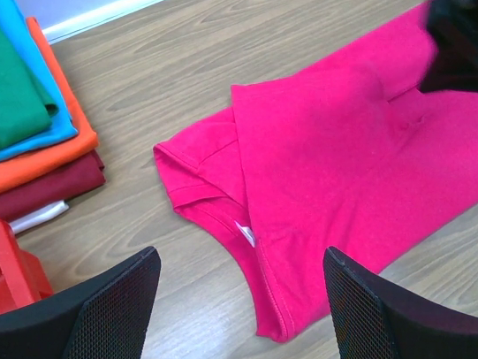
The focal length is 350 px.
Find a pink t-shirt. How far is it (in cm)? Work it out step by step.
Position in the image: (329, 155)
Opposite edges: (303, 71), (424, 237)
Apparent size = √((424 - 303)² + (237 - 71)²) = 205 px
Physical size ≈ 23.7 cm
Depth = focal length · physical size / apparent size = 350 · 23.7 / 205 = 40.5 cm
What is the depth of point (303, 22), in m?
0.458
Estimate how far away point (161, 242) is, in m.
0.353
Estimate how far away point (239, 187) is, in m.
0.364
